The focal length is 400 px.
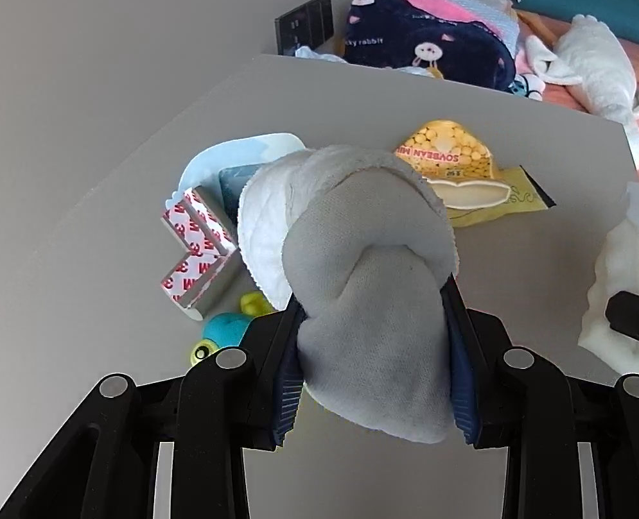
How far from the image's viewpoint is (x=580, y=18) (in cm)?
90.8

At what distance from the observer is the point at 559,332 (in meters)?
0.21

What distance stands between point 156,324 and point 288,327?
178 millimetres

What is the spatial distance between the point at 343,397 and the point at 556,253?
0.23 m

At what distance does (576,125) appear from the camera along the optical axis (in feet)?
1.13

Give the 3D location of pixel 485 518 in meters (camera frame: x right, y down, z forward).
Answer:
(0.074, 0.134, 0.155)

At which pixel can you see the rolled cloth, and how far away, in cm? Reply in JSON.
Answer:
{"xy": [357, 249], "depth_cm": 10.1}

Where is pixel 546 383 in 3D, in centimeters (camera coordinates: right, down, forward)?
(4.4, 2.7, 6.7)

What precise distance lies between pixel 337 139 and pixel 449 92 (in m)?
0.15

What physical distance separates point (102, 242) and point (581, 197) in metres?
0.40

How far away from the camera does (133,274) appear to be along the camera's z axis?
270mm

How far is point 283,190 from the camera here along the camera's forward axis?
12.1 cm

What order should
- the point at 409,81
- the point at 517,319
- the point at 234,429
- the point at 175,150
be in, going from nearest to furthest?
the point at 234,429
the point at 517,319
the point at 175,150
the point at 409,81

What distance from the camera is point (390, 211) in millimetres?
103

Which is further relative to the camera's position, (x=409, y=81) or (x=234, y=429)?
(x=409, y=81)

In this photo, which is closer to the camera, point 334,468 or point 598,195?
point 334,468

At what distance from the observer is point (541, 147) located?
0.32 m

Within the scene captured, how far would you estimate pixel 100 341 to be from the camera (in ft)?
0.78
